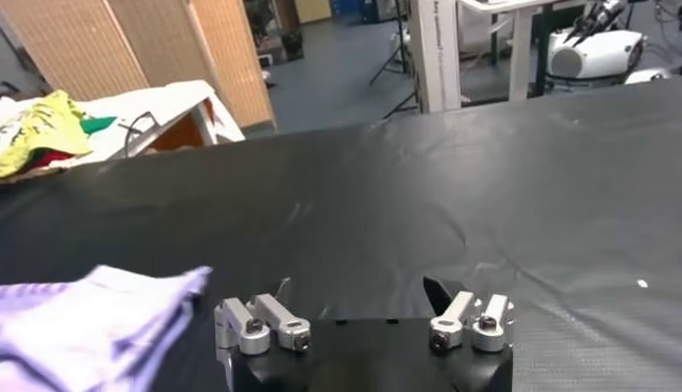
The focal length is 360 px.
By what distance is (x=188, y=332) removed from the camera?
0.32 m

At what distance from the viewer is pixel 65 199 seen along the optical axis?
0.62 meters

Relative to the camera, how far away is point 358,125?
60.4 cm

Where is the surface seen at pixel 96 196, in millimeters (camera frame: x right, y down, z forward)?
(-422, 1, 606)

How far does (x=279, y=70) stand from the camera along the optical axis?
4540 millimetres

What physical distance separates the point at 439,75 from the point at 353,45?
12.721 ft

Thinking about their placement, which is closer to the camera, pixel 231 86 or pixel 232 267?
pixel 232 267

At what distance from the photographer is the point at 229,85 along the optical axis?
2.59m

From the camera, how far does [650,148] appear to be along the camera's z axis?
385 millimetres

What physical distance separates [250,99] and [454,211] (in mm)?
2574

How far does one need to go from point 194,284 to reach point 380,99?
2.80 meters

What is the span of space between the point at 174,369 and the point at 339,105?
9.568 feet

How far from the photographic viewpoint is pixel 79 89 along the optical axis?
2.13 meters

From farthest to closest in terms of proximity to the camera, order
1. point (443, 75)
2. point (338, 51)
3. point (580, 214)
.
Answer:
point (338, 51) > point (443, 75) > point (580, 214)

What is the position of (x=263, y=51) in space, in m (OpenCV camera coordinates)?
(-1.071, -1.983, 4.878)

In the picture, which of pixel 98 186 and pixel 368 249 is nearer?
pixel 368 249

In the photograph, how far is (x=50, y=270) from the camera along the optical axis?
451 millimetres
